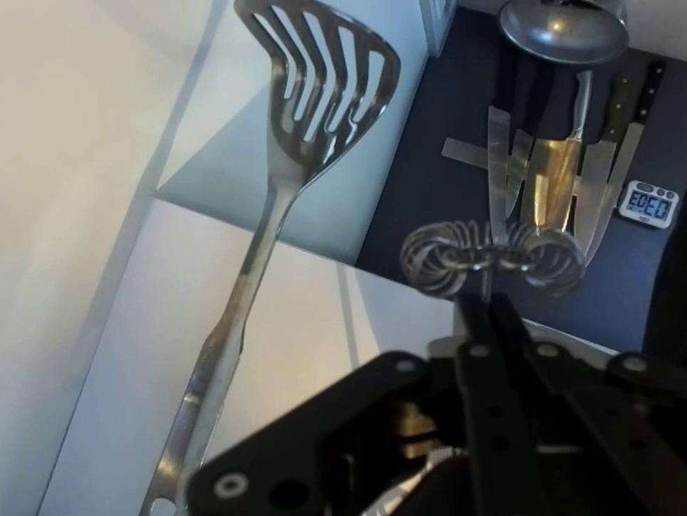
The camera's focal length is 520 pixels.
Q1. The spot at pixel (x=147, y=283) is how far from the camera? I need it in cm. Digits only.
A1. 35.2

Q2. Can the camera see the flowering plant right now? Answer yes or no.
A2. No

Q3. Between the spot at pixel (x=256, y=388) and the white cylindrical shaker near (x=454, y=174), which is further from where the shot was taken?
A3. Not in view

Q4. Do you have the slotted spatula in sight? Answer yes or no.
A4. Yes

